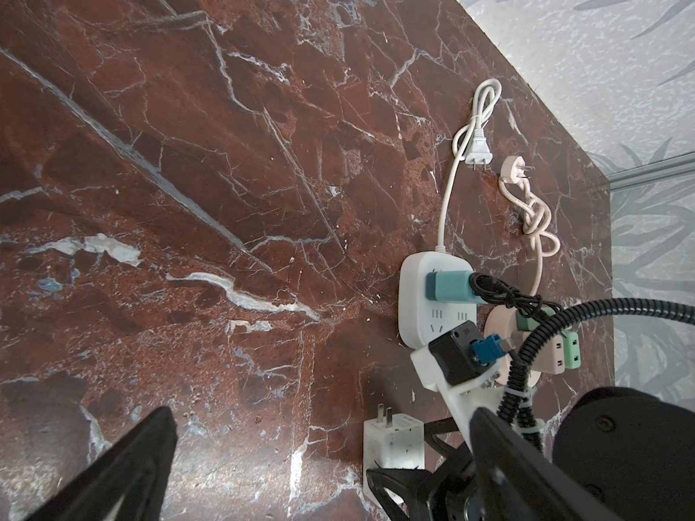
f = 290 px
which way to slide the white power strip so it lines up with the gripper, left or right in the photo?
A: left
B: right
A

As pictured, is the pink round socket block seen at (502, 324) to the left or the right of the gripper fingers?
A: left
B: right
B

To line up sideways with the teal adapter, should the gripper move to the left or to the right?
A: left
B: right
B

